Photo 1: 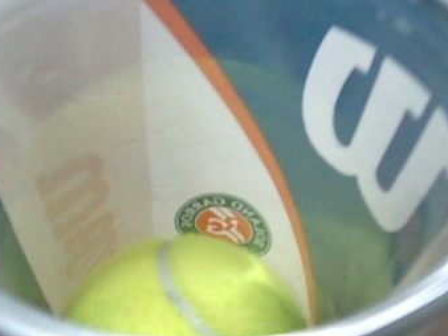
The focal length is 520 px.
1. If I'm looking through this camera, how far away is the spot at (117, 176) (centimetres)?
18
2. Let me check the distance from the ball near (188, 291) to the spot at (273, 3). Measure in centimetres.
10
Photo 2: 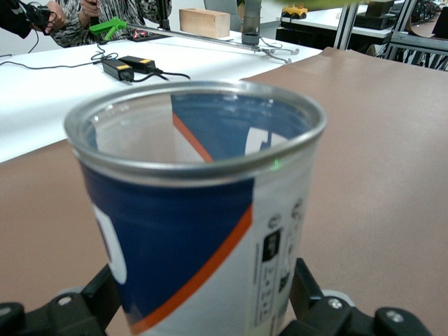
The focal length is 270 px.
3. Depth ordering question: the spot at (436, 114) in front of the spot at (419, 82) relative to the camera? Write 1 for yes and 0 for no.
1
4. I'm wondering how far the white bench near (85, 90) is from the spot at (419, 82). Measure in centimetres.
92
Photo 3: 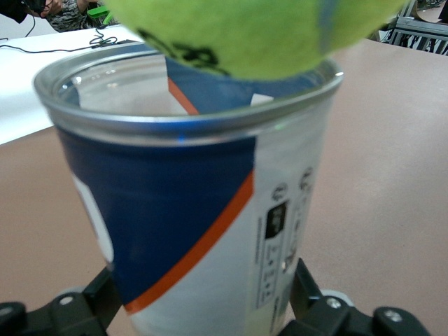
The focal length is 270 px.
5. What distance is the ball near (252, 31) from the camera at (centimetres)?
8
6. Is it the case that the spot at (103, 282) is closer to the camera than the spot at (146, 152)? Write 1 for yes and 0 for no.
0
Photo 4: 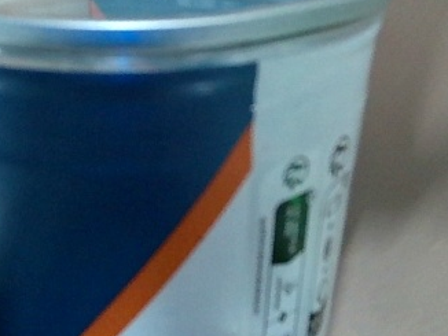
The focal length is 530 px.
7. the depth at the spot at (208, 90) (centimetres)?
6
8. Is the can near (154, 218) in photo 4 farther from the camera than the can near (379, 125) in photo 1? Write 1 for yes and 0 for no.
0
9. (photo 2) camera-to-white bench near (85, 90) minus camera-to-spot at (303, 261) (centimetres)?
52
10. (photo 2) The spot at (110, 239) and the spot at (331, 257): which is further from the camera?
spot at (331, 257)
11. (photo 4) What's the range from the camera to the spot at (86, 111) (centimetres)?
6
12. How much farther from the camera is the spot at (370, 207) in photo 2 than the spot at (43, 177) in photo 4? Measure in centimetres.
29
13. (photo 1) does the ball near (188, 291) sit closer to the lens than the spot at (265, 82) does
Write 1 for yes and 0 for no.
0
